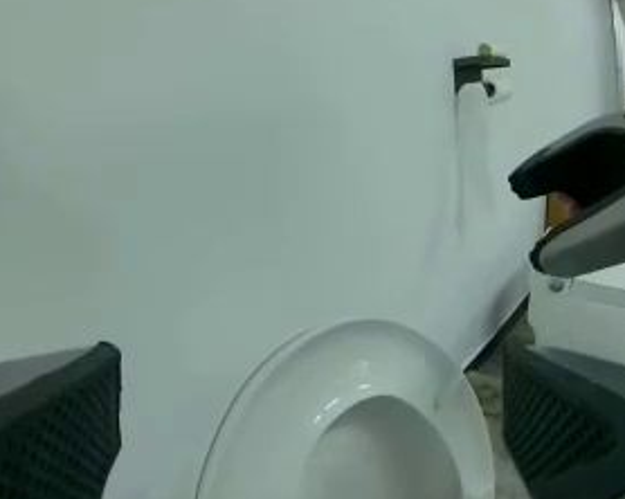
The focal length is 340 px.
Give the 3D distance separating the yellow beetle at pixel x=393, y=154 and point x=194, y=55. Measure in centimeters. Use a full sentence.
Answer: I don't see any yellow beetle in this image.
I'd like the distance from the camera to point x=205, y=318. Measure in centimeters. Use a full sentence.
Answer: Looking through the camera, point x=205, y=318 is about 49.5 cm away.
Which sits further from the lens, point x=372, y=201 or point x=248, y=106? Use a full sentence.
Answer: Between point x=372, y=201 and point x=248, y=106, the one that lies farther from the camera is point x=372, y=201.
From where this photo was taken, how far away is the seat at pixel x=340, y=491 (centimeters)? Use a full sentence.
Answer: From the lens, the seat at pixel x=340, y=491 is about 30.7 cm away.
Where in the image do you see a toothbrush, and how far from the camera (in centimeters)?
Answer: The camera can't see the toothbrush from here.
